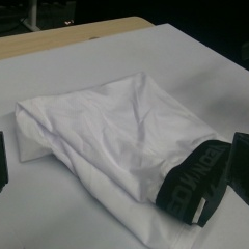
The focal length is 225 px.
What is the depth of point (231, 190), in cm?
26.2
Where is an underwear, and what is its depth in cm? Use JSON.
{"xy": [120, 135], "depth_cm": 28.5}
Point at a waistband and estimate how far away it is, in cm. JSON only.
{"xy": [193, 181], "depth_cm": 21.2}
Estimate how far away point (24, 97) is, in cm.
29.9
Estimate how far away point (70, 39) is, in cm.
48.6
